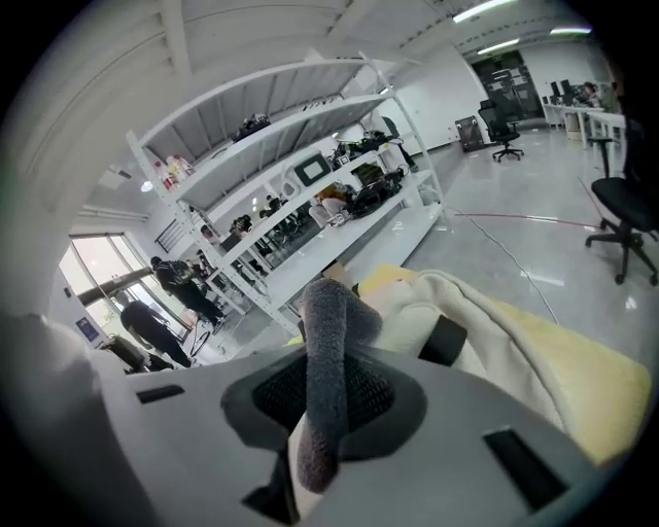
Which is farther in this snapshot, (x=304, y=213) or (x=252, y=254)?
(x=304, y=213)

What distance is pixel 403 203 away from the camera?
6.411ft

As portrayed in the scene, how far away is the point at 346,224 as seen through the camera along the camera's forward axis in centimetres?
123.2

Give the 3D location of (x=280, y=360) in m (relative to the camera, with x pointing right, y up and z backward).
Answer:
(-0.025, -0.050, -0.073)

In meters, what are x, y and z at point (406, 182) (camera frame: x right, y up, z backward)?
(0.752, 0.821, -1.307)

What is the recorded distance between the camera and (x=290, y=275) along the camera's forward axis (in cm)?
105.5

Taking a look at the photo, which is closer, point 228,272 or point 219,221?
point 228,272

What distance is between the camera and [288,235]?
13.161 feet

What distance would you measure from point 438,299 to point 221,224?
6.53 metres

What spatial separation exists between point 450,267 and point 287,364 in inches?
56.08

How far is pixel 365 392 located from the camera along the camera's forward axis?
7.0 centimetres

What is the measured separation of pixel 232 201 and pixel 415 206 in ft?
19.67

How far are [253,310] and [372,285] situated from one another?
6.779ft

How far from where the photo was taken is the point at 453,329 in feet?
0.31

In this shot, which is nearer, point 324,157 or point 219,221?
point 324,157

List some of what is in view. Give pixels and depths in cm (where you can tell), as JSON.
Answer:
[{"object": "backpack", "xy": [484, 315]}, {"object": "cloth", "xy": [327, 360], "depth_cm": 8.0}]

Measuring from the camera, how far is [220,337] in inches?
78.15

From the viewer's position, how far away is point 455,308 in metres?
0.11
